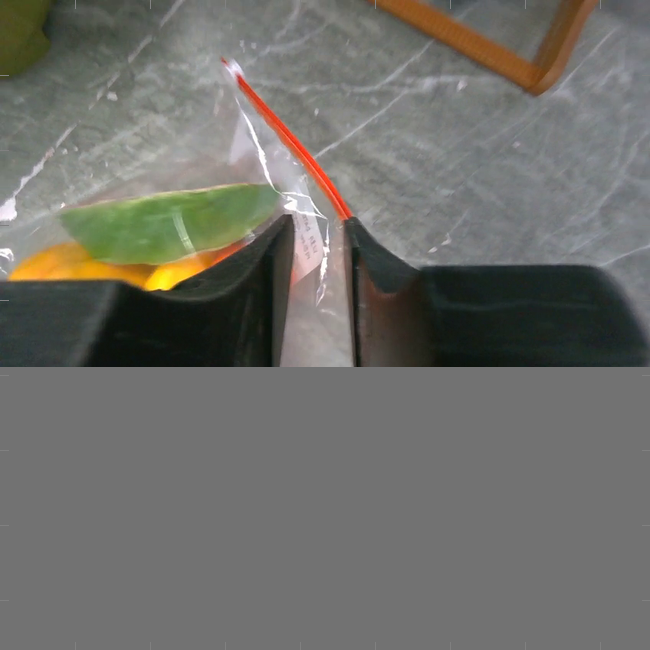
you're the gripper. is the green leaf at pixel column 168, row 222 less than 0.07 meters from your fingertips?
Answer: No.
